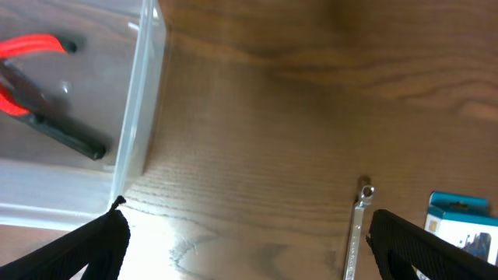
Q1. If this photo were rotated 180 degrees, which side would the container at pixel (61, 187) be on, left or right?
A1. Right.

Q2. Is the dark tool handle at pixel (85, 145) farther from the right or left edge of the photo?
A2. Right.

